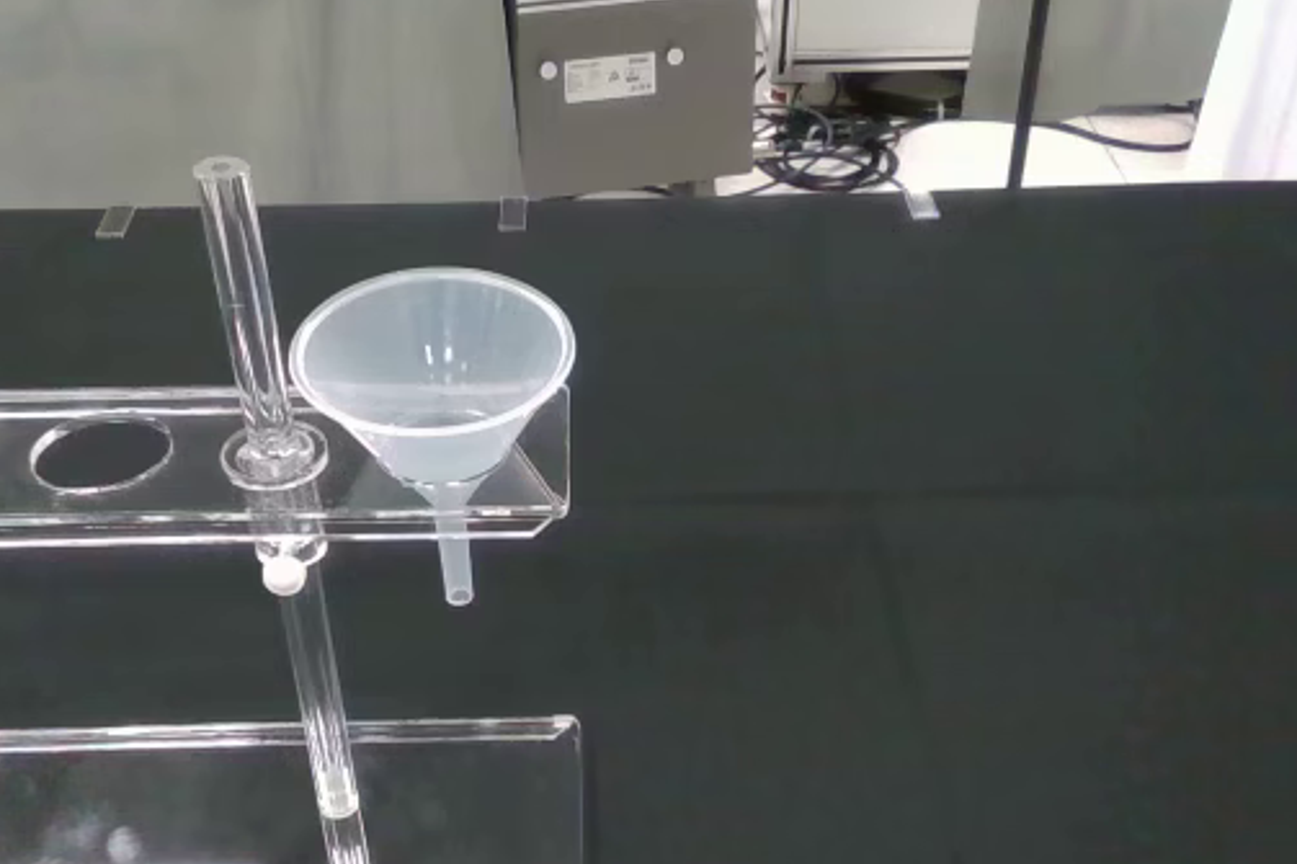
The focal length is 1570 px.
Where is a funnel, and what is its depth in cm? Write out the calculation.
Position in the image: (431, 385)
Opposite edges: (379, 464), (570, 328)
Span in pixels = sqrt((570 - 379)**2 + (464 - 328)**2) = 234 px
Actual span ~ 7.6 cm
Distance = focal length * actual span / span in pixels = 1570 * 7.6 / 234 = 51.0 cm
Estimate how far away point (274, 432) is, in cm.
52.0
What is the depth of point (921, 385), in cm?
89.5
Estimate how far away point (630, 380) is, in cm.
90.0
